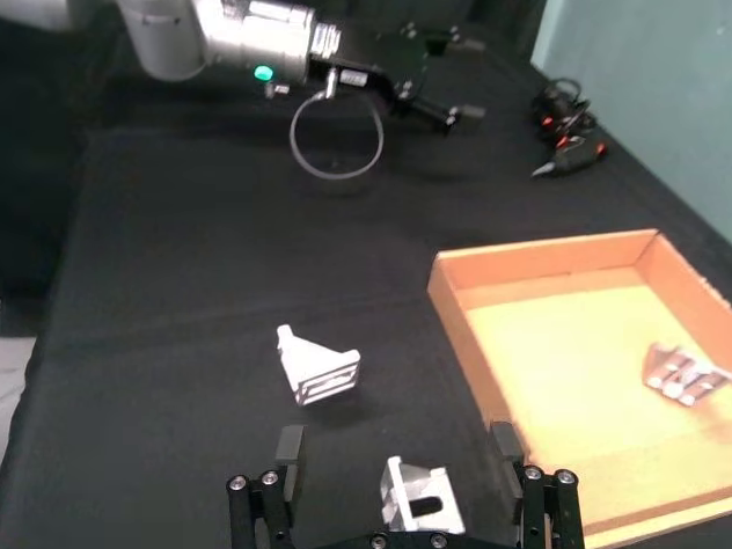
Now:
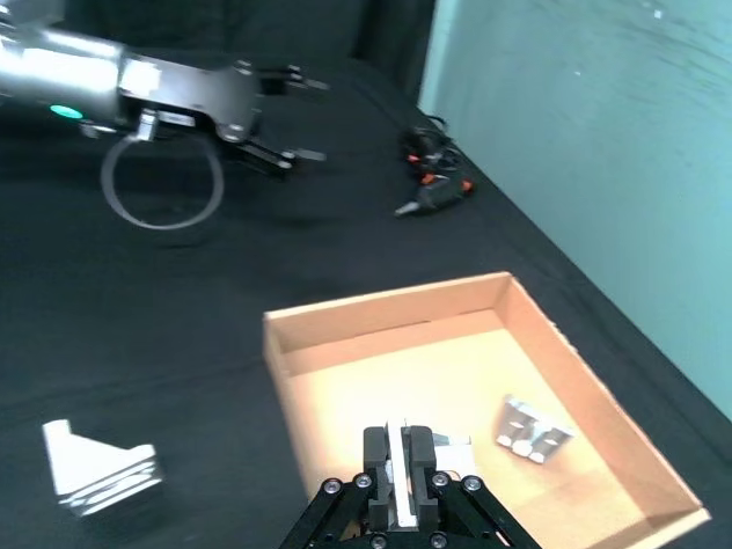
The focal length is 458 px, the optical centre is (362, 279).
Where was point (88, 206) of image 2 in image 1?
[259, 160]
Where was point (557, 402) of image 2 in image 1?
[703, 355]
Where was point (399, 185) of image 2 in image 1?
[529, 148]
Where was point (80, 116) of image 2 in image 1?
[270, 77]
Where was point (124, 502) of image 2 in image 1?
[331, 397]
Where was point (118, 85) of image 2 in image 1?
[309, 48]
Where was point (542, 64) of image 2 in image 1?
[677, 22]
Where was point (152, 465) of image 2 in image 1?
[355, 368]
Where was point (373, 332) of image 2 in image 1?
[521, 280]
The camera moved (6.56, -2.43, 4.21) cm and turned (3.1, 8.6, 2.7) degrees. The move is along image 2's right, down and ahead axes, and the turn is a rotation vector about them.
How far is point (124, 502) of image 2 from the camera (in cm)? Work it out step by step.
In image 1: (331, 397)
Lens distortion: small
Corrected for the turn = (331, 397) rotated by (-3.1, -8.6, -2.7) degrees = (266, 430)
Parallax in x = 266 - 124 = 142 px
Pixels from centre = 266 - 362 = -96 px
Depth = (focal length * move right - pixels from centre * move ahead) / parallax = (458 * 6.56 - (-96) * 4.21) / 142 = (3004.48 - (-404.16)) / 142 = 3408.64 / 142 = 24.0 cm
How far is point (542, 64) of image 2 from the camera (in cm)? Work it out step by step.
In image 1: (677, 22)
Lens distortion: small
Corrected for the turn = (677, 22) rotated by (-3.1, -8.6, -2.7) degrees = (568, 61)
Parallax in x = 568 - 542 = 26 px
Pixels from centre = 568 - 362 = 206 px
Depth = (focal length * move right - pixels from centre * move ahead) / parallax = (458 * 6.56 - 206 * 4.21) / 26 = (3004.48 - 867.26) / 26 = 2137.22 / 26 = 82.2 cm
